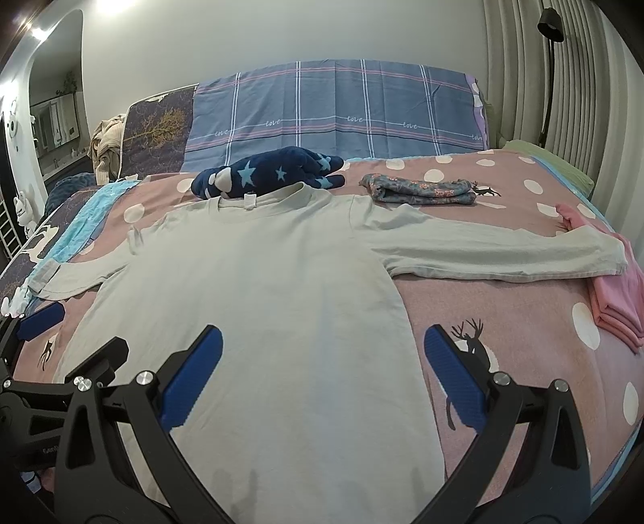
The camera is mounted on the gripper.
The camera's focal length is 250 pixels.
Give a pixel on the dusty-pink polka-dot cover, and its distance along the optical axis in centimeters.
<503, 306>, 22.3 cm
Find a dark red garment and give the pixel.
This photo doesn't show any dark red garment.
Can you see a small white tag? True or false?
true
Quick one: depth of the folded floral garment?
Estimated at 41.2 cm.
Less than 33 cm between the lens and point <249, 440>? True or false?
true
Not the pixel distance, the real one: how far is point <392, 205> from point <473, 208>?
It's about 15.9 cm.
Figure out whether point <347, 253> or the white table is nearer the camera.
No white table in view, so I can't say.
